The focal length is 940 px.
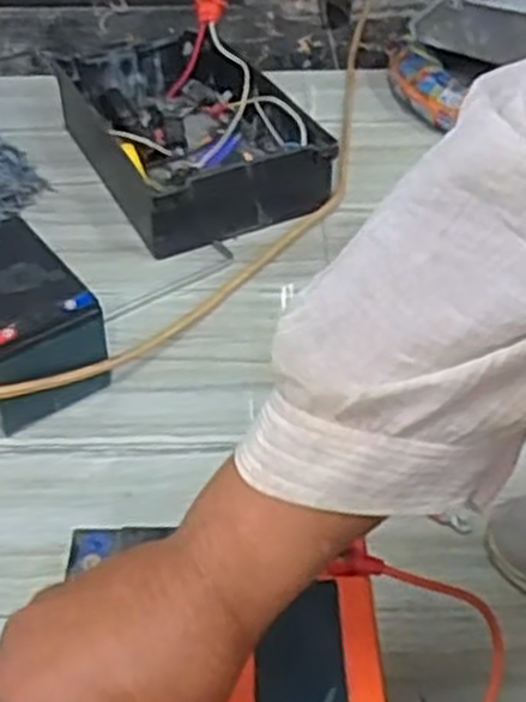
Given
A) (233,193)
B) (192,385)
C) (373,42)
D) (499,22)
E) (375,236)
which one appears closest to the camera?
(375,236)

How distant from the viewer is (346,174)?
1055 mm

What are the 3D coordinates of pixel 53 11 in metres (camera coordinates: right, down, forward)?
(-0.340, -0.548, 1.450)

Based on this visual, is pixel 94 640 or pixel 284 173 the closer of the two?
pixel 94 640

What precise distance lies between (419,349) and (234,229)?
0.674 m

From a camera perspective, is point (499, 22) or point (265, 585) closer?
point (265, 585)

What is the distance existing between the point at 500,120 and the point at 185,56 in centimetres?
94.3

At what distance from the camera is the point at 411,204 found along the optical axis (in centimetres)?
32.3

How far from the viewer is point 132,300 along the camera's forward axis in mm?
907

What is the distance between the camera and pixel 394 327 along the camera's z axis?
1.048 feet

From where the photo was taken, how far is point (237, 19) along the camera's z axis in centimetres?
142.1

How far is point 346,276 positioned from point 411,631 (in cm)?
38.0

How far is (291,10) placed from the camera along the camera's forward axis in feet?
4.781

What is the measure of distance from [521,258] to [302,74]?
101.3 centimetres

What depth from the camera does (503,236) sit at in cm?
30.1

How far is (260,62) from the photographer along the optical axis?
1.324 meters

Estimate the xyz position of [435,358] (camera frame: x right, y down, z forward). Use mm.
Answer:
(57, 2, 314)

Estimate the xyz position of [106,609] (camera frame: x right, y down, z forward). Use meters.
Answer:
(-0.057, 0.092, 0.352)

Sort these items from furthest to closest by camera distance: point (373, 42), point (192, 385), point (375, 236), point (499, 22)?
point (373, 42)
point (499, 22)
point (192, 385)
point (375, 236)

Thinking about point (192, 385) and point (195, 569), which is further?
point (192, 385)

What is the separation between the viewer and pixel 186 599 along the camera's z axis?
1.127ft

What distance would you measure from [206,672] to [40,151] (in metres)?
0.874

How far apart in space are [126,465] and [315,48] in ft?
2.613
